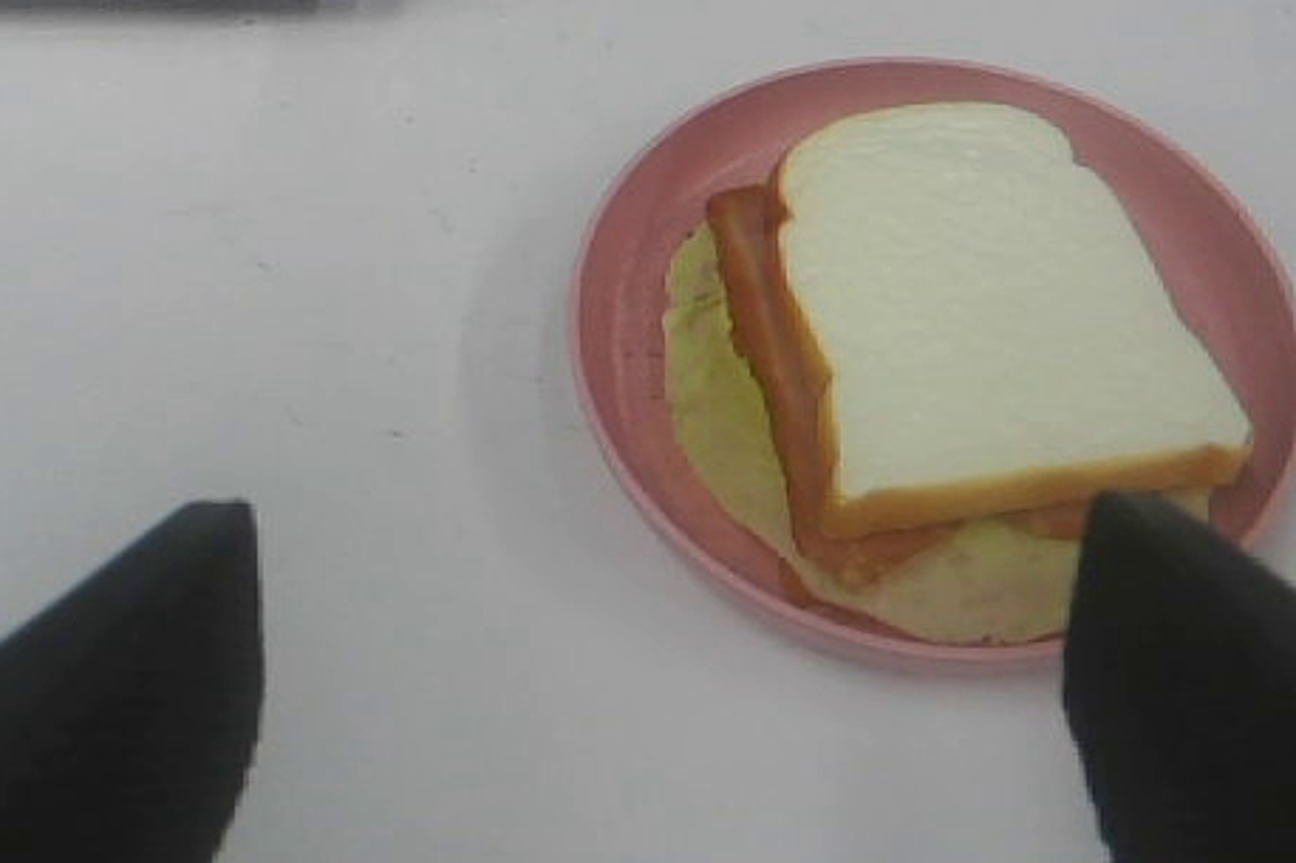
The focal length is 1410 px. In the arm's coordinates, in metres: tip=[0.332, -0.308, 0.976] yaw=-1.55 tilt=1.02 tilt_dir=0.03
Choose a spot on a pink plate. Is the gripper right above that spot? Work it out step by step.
Pink plate: pixel (666, 213)
Spot straight below the gripper: below the picture
Gap right in the picture ≈ 0.004 m
Gap up in the picture ≈ 0.229 m
Picture right, in the arm's axes = (cos(yaw), sin(yaw)) = (cos(-1.55), sin(-1.55)) = (0.021, -1.000)
Picture up, in the arm's axes = (-sin(yaw), cos(yaw)) = (1.000, 0.021)
Move = gap right × picture right + gap up × picture up = 0.004 × (0.021, -1.000) + 0.229 × (1.000, 0.021) = (0.229, 0.001) m
Goal = tip + move = (0.332, -0.308) + (0.229, 0.001) = (0.561, -0.307) m
Distance to move = √(0.229² + 0.001²) = 0.229 m
Lined up (within 0.02 m)? 0.229 ≥ 0.02, so no
